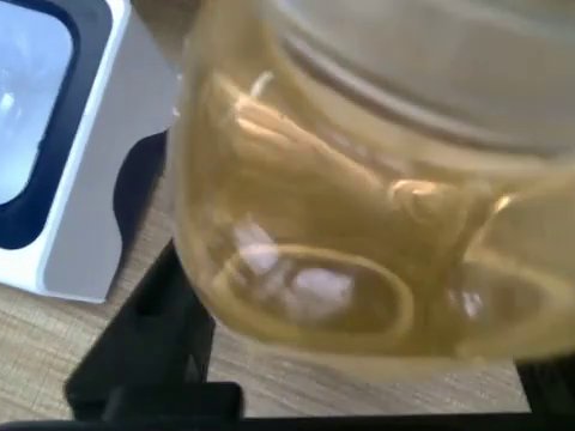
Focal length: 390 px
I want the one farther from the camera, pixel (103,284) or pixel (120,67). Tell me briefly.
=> Pixel (103,284) is farther.
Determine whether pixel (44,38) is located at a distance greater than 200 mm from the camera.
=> No
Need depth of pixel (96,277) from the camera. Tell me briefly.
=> Around 166 mm.
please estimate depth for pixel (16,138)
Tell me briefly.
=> About 140 mm.
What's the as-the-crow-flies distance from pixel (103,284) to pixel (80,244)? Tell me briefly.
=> I'd say 30 mm.
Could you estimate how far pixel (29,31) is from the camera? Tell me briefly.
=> About 143 mm.
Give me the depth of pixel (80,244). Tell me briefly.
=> 149 mm.
